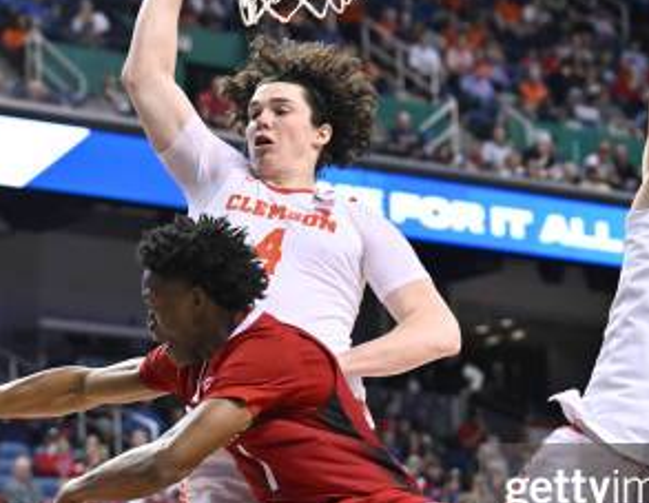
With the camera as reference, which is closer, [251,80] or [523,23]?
[251,80]

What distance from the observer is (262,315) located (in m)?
5.96

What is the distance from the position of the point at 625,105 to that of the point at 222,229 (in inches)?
798

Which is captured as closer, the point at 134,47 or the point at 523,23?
the point at 134,47

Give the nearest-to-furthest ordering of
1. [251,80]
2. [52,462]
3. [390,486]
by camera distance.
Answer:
[390,486], [251,80], [52,462]

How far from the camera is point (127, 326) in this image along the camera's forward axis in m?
24.0

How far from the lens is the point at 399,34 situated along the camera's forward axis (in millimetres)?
24574

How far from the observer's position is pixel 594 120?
24.5m

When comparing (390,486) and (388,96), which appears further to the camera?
(388,96)

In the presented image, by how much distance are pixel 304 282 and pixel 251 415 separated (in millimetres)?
953

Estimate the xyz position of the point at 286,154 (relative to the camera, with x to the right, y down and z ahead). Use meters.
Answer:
(-0.11, -0.28, 6.76)

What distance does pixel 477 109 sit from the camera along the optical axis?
2377 centimetres

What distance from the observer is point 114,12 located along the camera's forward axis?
2250 centimetres

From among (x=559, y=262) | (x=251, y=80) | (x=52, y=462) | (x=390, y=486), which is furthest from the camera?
(x=559, y=262)

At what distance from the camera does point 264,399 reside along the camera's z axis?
18.9 feet

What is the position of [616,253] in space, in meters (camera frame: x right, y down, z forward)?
(2.78, 0.02, 21.90)

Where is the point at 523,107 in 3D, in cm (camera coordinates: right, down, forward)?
(210, -152, 2440)

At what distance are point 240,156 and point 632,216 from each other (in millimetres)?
1335

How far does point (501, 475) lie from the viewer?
67.6 ft

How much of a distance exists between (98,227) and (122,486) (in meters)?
18.7

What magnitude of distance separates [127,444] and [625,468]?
1355 centimetres

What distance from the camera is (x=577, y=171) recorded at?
2270 centimetres

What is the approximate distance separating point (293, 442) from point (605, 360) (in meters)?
0.84
